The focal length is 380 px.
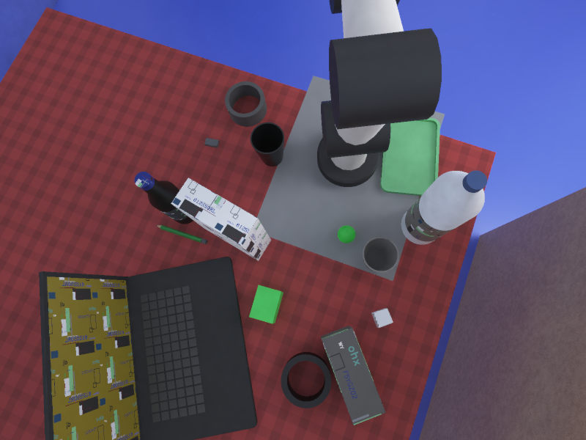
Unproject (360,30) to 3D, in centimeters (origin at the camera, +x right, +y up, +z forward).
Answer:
(8.8, 25.0, 50.6)

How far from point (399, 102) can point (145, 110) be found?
2.423 feet

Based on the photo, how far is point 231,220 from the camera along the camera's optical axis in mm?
676

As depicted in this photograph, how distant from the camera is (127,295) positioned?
0.852 m

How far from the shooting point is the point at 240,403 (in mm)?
795

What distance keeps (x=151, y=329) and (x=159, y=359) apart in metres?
0.066

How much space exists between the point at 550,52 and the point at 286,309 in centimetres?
167.3

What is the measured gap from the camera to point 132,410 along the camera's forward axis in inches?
30.74

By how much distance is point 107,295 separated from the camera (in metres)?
0.794

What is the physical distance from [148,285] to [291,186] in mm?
395

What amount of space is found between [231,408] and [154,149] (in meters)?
0.622

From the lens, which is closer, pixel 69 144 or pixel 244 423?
pixel 244 423

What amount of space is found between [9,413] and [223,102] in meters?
0.848

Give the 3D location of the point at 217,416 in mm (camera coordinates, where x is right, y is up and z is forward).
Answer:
(-156, -404, 792)

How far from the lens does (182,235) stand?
2.919 ft

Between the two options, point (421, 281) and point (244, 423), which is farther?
point (421, 281)

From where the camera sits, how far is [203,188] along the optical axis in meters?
0.693

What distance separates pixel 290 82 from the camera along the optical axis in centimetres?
170.4

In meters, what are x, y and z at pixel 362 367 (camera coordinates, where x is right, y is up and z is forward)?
(0.131, -0.276, 0.721)

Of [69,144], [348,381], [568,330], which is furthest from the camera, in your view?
[69,144]

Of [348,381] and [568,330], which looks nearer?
[348,381]

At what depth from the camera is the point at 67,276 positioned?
0.711m

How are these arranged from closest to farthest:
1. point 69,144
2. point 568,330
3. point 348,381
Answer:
point 348,381
point 568,330
point 69,144
